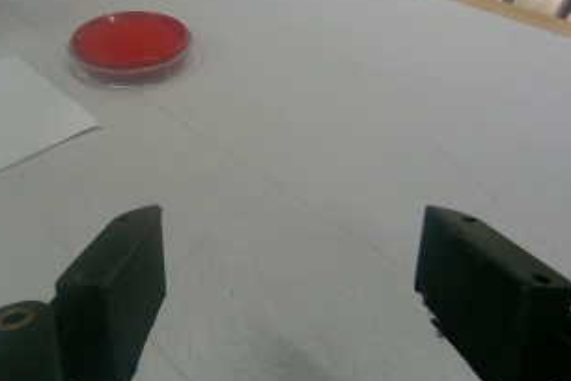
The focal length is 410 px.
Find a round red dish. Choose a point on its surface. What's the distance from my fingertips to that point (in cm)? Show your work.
Where the fingertips would meet: pixel (287, 234), depth ≈ 11.2 cm
Round red dish: pixel (131, 45), depth ≈ 26.1 cm
Forward = object depth - fingertip depth = 26.1 - 11.2 = 14.9 cm
Right of the fingertips ≈ -8.8 cm
Down from the fingertips ≈ -11.3 cm
Straight-line distance = √(forward² + right² + down²) = √(14.9² + (-8.8)² + (-11.3)²) = 20.7 cm
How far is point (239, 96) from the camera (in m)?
0.249
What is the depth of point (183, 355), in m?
0.141
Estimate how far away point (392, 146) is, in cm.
22.2
